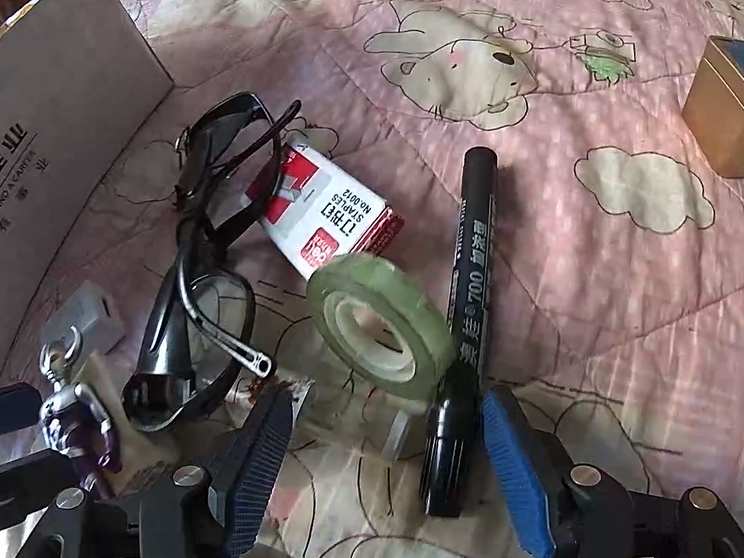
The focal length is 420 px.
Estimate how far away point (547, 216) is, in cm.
15.2
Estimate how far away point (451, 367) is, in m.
0.122
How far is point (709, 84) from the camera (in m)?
0.134
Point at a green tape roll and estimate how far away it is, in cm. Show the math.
Location: (357, 281)
Edges: (321, 268), (440, 378)
Apparent size = sqrt((440 - 321)^2 + (378 - 268)^2) = 162 px
Actual size: about 4.4 cm
Depth = focal length * actual size / apparent size = 420 * 4.4 / 162 = 11.4 cm
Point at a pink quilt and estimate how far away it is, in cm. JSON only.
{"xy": [696, 328], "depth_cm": 12.2}
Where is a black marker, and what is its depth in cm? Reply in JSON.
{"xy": [456, 411], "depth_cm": 11.6}
